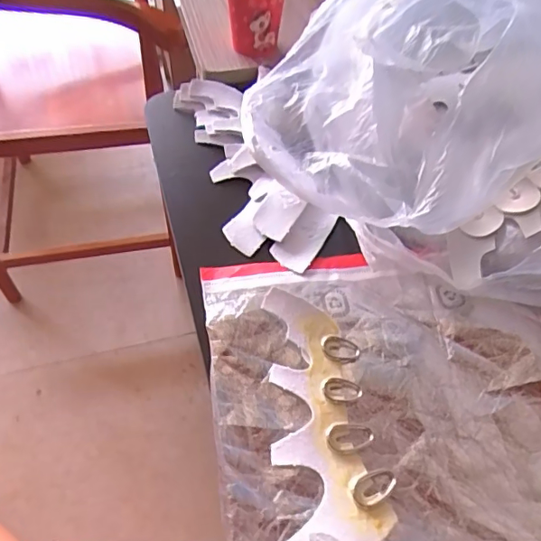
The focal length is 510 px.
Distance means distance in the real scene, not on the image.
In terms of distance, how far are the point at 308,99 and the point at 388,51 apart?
0.334 feet

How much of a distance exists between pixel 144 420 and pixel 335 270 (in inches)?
30.99

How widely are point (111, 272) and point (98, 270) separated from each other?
1.24 inches

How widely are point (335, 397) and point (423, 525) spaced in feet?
0.32

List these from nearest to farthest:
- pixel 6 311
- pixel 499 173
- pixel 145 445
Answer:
pixel 499 173, pixel 145 445, pixel 6 311

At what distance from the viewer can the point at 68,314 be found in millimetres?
1225

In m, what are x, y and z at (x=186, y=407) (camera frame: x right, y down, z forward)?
(-0.182, 0.300, 1.096)

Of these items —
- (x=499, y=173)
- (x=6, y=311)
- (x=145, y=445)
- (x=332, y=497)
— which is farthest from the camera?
(x=6, y=311)

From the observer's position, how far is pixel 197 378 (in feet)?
3.77

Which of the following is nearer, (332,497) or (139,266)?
(332,497)

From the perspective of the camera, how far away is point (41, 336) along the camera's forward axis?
117.1 centimetres

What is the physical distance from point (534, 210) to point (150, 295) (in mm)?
1050

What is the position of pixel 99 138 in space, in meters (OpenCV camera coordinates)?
(-0.305, -0.234, 0.935)

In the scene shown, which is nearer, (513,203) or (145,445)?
(513,203)

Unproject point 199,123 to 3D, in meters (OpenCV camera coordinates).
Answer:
(-0.072, -0.148, 0.528)

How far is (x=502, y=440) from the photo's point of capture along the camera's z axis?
34.7 cm

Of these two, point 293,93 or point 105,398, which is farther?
point 105,398

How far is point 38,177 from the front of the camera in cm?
146.0

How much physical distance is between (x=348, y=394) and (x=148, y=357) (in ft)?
2.95

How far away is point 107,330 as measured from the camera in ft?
3.97

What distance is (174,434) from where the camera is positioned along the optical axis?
41.01 inches

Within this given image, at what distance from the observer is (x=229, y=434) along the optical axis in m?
0.34

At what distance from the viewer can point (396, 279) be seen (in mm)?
427
